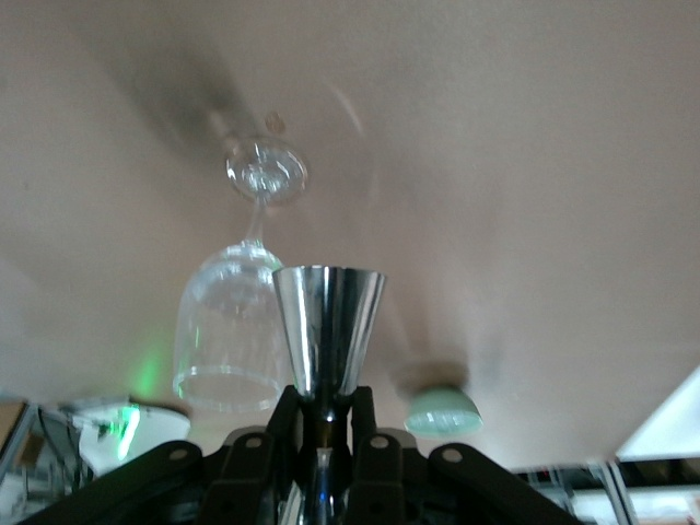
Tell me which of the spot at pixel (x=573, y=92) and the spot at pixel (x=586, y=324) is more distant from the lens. the spot at pixel (x=586, y=324)
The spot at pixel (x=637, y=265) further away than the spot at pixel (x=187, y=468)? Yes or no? yes
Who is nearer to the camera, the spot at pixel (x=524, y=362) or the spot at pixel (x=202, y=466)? the spot at pixel (x=202, y=466)
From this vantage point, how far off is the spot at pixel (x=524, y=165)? 365 millimetres
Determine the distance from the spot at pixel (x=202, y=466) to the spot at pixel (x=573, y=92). 338 millimetres
